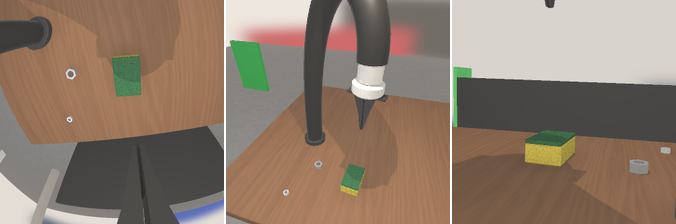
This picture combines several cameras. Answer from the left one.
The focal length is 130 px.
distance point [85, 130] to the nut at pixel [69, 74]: 18 centimeters.
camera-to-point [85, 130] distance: 41 centimeters.
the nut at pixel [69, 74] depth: 32 centimeters.
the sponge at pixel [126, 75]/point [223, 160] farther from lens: Point [223, 160].
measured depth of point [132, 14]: 23 centimeters.
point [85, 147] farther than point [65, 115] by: 48 centimeters.
